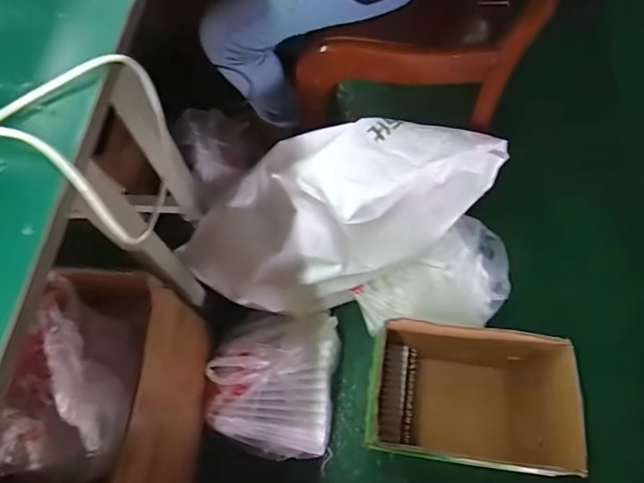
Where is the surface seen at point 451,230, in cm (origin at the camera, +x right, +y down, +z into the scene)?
(30.7, -2.5, 104.3)

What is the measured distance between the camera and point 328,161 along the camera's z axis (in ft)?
2.83

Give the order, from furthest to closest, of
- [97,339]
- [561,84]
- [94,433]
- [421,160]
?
[561,84]
[421,160]
[97,339]
[94,433]

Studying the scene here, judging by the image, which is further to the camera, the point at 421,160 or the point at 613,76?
the point at 613,76

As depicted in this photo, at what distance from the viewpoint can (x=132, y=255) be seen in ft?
2.29

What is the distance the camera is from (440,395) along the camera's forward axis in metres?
1.01

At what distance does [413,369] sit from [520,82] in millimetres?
871

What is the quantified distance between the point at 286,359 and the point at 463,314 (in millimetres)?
413

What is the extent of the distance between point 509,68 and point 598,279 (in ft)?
1.62

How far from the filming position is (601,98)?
1048 mm

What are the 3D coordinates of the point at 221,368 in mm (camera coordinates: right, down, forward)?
(-207, 262, 907)

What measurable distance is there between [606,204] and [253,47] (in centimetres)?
82.3

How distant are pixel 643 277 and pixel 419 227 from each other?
0.44m

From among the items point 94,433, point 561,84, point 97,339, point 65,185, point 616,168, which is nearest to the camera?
point 65,185

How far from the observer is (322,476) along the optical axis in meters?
0.91

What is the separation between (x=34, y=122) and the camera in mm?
351

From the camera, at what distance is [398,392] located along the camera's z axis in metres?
0.85

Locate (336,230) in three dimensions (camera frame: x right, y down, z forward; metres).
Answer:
(0.029, -0.021, 0.882)

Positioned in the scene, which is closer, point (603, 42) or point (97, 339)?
point (97, 339)

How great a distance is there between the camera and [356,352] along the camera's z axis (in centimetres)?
100.9

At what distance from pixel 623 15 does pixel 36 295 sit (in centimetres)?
128.2

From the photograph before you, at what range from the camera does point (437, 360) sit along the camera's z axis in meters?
1.01

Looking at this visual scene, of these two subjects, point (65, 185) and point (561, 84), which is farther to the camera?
point (561, 84)
